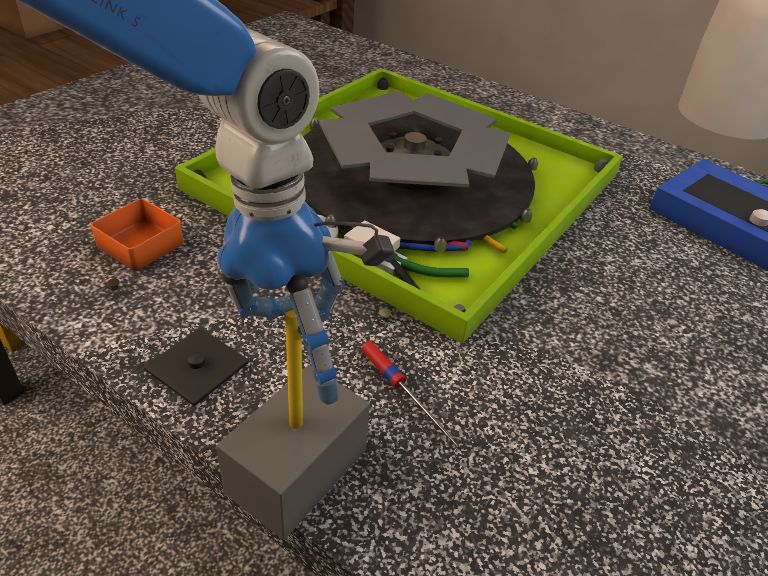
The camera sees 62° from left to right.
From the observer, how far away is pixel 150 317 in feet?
3.30

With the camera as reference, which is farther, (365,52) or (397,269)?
(365,52)

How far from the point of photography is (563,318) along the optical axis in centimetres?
107.4

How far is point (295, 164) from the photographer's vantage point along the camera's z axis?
1.643 ft

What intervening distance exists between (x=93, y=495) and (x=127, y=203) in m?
0.76

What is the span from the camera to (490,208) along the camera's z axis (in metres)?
1.24

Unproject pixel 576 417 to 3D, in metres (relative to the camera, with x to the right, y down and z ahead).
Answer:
(0.276, 0.185, 0.918)

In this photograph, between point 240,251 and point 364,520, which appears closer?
point 240,251

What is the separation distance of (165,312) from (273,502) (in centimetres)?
43.1

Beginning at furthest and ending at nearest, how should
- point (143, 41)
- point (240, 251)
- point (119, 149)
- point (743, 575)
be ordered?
point (119, 149) > point (743, 575) > point (240, 251) > point (143, 41)

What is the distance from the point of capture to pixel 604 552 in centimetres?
76.7

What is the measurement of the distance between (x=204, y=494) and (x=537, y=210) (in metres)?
1.04

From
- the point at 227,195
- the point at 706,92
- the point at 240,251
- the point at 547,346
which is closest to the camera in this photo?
the point at 240,251

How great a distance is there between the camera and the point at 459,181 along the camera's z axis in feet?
3.80

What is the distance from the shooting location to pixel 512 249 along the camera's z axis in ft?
3.87

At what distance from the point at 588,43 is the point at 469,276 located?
1681 mm

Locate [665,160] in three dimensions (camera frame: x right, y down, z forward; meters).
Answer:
(0.666, -0.302, 1.518)

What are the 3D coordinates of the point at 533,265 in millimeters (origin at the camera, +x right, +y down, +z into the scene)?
(272, -41, 1169)

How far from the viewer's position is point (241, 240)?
0.53 metres

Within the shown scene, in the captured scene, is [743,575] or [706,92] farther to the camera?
[706,92]

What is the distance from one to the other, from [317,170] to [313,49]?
2.430ft

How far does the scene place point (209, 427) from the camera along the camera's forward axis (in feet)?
2.82

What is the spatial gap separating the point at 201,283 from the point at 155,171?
0.38 m
